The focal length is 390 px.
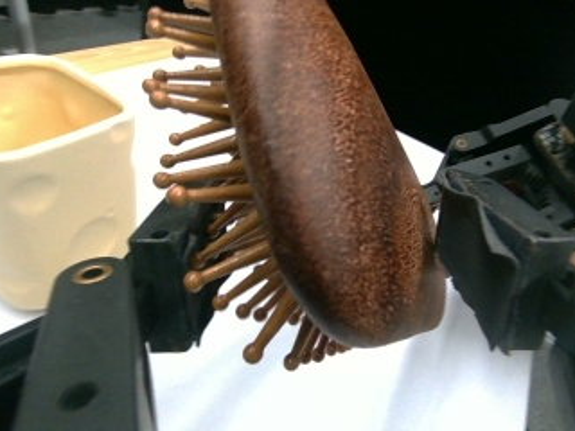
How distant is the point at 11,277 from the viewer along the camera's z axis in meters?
0.20

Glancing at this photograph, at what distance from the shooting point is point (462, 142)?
0.20 m

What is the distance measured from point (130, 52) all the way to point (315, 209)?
56.5 cm

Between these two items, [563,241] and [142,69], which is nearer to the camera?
[563,241]

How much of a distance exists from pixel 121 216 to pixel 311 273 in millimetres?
181

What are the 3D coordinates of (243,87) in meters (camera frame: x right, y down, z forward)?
(-0.009, -0.025, 0.077)

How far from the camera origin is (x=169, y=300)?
8.1cm

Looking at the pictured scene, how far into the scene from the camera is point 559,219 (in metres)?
0.17

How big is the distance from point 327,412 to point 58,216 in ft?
0.57

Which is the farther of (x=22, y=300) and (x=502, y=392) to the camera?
(x=502, y=392)

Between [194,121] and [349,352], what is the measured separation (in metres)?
0.29

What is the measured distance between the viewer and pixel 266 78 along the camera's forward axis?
0.251 feet

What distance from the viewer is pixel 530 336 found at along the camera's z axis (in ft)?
0.25

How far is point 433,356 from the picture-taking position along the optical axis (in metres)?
0.26

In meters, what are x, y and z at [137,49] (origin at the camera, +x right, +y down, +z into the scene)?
(-0.212, -0.236, 0.562)

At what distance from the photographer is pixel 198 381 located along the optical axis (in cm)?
21.8

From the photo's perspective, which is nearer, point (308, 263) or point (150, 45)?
point (308, 263)
